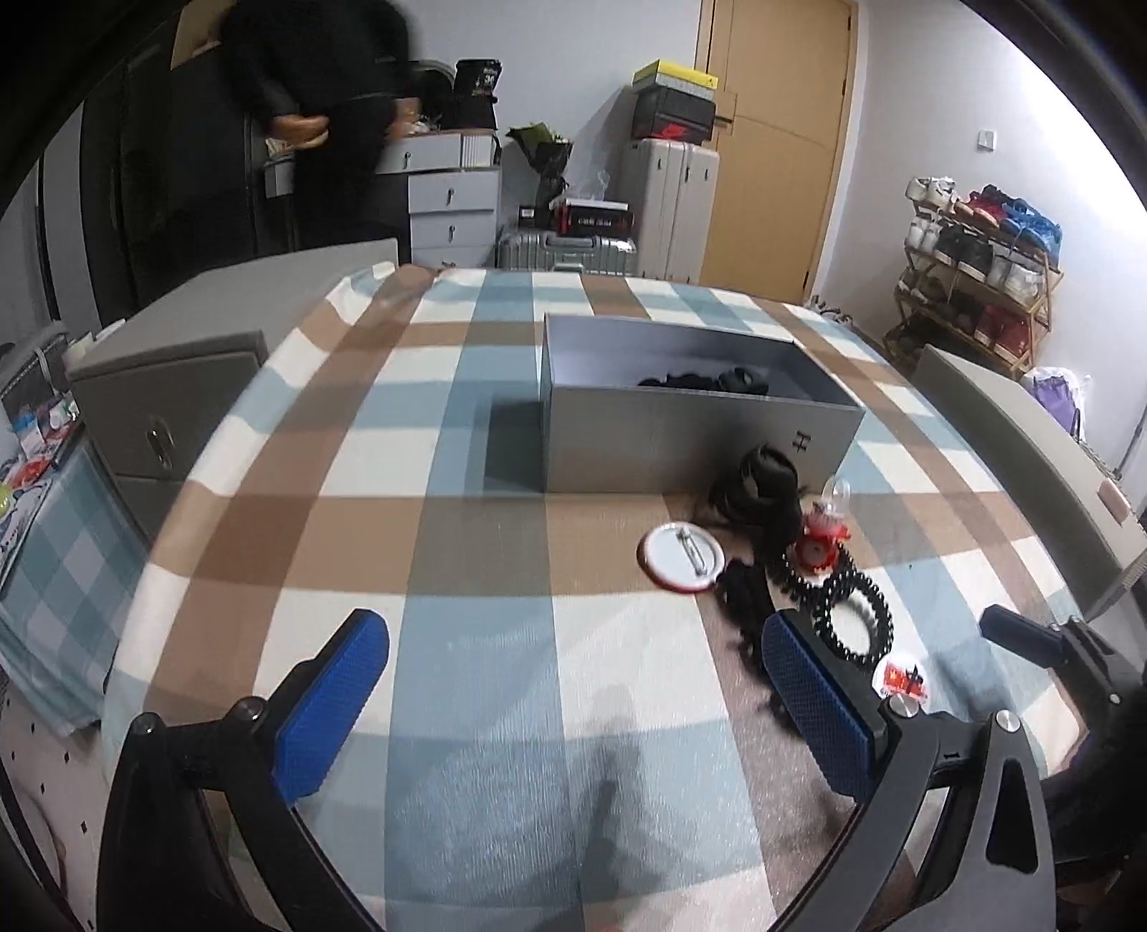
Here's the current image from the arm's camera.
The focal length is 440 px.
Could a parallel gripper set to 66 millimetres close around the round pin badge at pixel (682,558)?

Yep.

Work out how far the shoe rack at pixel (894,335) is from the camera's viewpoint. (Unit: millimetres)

1380 millimetres.

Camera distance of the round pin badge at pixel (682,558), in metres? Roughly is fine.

0.20 metres.

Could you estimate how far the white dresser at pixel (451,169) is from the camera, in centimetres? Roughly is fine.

125 centimetres.

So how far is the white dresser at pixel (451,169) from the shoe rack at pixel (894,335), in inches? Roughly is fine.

73 inches.

